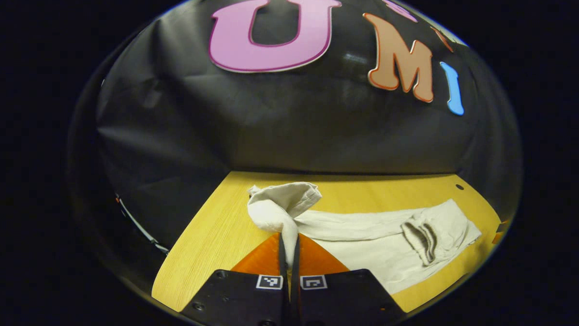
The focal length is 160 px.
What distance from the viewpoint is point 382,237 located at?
23.9 cm

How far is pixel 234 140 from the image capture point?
0.398 metres

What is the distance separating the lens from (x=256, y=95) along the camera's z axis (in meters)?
0.320

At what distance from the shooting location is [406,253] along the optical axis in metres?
0.180

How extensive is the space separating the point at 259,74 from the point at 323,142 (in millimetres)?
254

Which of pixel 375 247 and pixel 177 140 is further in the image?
pixel 177 140

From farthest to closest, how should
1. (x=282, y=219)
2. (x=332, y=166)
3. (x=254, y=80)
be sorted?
(x=332, y=166) > (x=254, y=80) > (x=282, y=219)

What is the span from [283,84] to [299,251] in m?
0.344

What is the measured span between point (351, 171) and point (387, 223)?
9.45 inches

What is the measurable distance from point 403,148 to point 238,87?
21.16 inches

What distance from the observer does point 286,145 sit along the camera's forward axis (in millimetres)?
408

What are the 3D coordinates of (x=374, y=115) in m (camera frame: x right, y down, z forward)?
(0.230, -0.146, 0.357)

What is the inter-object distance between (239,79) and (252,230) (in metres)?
0.373

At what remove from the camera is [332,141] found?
1.320 ft

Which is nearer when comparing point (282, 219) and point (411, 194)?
point (282, 219)

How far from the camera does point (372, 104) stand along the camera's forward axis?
33.6 cm

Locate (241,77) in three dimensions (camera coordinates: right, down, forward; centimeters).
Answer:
(-11.0, -22.1, 28.9)

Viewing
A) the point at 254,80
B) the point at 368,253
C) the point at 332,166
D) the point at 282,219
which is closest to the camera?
the point at 282,219

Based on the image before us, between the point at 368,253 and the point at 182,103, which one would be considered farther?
the point at 182,103

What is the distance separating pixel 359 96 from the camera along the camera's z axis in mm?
323

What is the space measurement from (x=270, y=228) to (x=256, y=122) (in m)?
0.295

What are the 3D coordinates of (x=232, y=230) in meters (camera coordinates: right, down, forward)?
(-0.116, 0.155, 0.272)

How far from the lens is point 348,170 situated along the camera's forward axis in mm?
473
